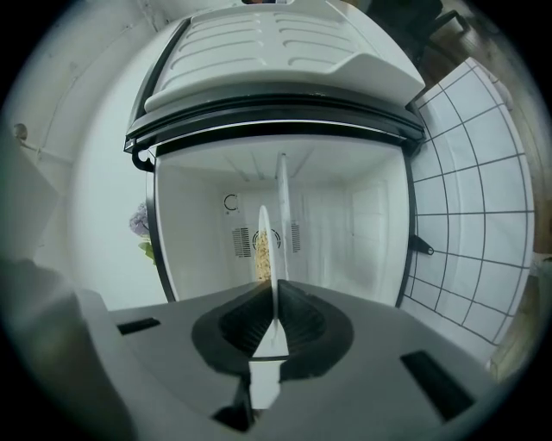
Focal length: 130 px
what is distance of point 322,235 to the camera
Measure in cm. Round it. From where the picture was taken, point 322,235 is about 37 cm away.
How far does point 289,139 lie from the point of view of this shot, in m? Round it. Looking through the camera, point 289,139 is about 0.15 m away.
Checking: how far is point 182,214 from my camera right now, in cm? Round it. The camera sees point 182,214 at a depth of 21 cm.
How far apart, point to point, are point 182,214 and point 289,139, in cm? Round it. Taking depth into account, point 182,214 and point 289,139 are 22 cm apart.
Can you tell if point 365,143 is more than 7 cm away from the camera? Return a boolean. true
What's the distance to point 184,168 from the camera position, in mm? From where the picture was taken, point 184,168 is about 185 mm away.
